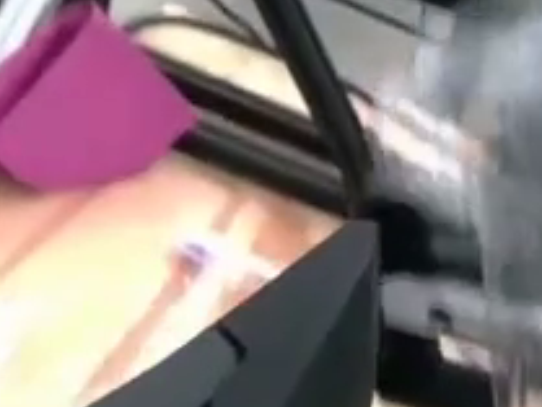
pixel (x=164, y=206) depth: 51.8 cm
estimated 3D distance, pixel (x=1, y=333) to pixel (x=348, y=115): 22.5 cm
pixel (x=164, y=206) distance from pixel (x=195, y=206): 1.9 cm
